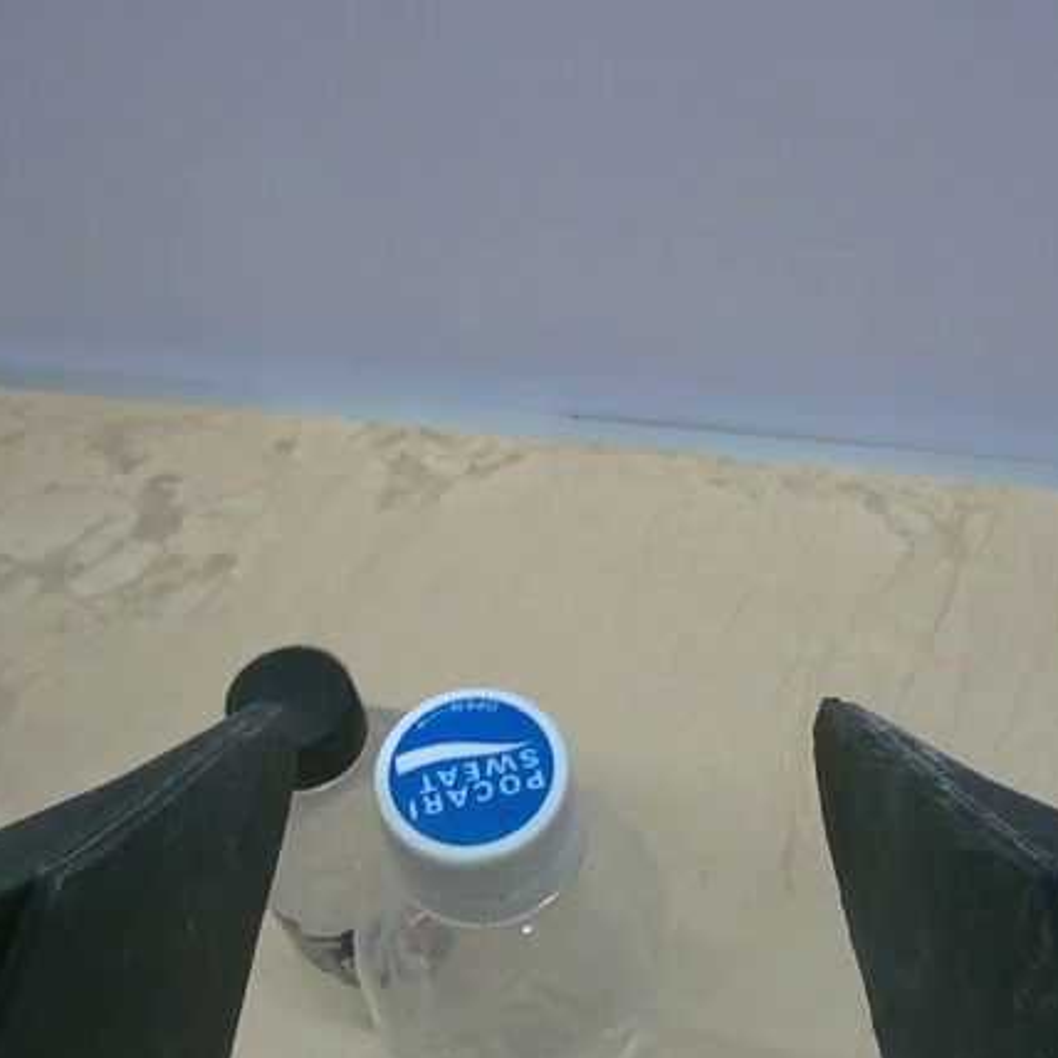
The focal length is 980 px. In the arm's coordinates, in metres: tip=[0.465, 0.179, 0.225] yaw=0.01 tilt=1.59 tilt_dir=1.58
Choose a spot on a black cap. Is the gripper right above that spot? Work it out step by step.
Black cap: pixel (305, 681)
Spot straight below the gripper: (549, 725)
Error right in the picture ≈ -0.061 m
Error up in the picture ≈ 0.049 m
Picture right, in the arm's axes = (cos(yaw), sin(yaw)) = (cos(0.01), sin(0.01)) = (1.000, 0.010)
Picture up, in the arm's axes = (-sin(yaw), cos(yaw)) = (-0.010, 1.000)
Move = error right · picture right + error up · picture up = -0.061 · (1.000, 0.010) + 0.049 · (-0.010, 1.000) = (-0.061, 0.048) m
Goal = tip + move = (0.465, 0.179) + (-0.061, 0.048) = (0.404, 0.227) m
Distance to move = √((-0.061)² + 0.048²) = 0.078 m
Lined up (within 0.02 m)? 0.078 ≥ 0.02, so no
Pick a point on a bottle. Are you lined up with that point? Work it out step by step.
Bottle: pixel (322, 888)
Spot straight below the gripper: (549, 725)
Error right in the picture ≈ -0.066 m
Error up in the picture ≈ 0.022 m (as if seen from straight overhead; perspective puts the point's pixel below the landing spot)
Picture right, in the arm's axes = (cos(yaw), sin(yaw)) = (cos(0.01), sin(0.01)) = (1.000, 0.010)
Picture up, in the arm's axes = (-sin(yaw), cos(yaw)) = (-0.010, 1.000)
Move = error right · picture right + error up · picture up = -0.066 · (1.000, 0.010) + 0.022 · (-0.010, 1.000) = (-0.066, 0.021) m
Goal = tip + move = (0.465, 0.179) + (-0.066, 0.021) = (0.399, 0.200) m
Distance to move = √((-0.066)² + 0.021²) = 0.069 m
Lined up (within 0.02 m)? 0.069 ≥ 0.02, so no
